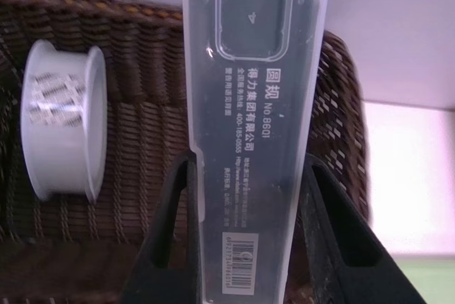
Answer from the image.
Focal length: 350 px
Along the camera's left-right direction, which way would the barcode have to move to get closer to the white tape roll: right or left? Left
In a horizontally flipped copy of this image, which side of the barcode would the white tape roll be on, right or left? Right
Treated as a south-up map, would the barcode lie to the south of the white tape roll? No
